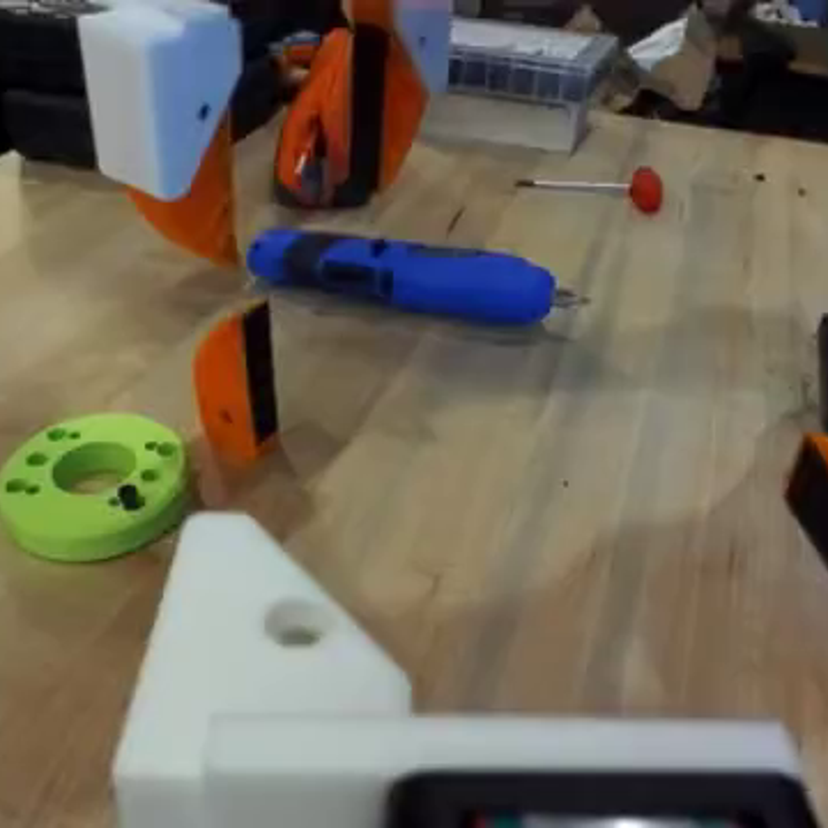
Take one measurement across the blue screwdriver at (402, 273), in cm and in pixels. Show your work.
Real size ~ 4.8 cm
Opposite edges: (398, 312), (407, 239)
Size in the image = sqrt((407 - 398)**2 + (312 - 239)**2) = 74 px
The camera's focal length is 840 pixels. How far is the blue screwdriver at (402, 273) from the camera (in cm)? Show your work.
Distance = focal length * real size / size in the image = 840 * 4.8 / 74 = 54.5 cm
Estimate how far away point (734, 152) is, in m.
0.84
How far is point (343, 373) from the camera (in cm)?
50.4
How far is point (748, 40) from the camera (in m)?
1.65
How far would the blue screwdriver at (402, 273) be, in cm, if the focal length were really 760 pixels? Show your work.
Distance = focal length * real size / size in the image = 760 * 4.8 / 74 = 49.3 cm
